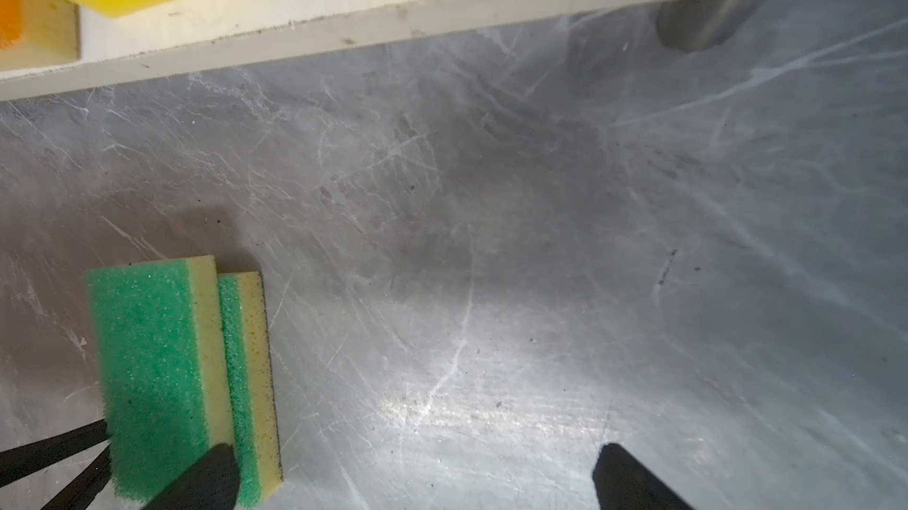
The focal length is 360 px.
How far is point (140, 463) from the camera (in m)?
0.176
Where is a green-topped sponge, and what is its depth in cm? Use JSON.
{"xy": [240, 288], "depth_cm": 17.9}
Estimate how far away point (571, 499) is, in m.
0.147
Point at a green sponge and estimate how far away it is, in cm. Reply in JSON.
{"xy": [156, 319], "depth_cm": 16.8}
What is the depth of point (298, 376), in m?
0.192
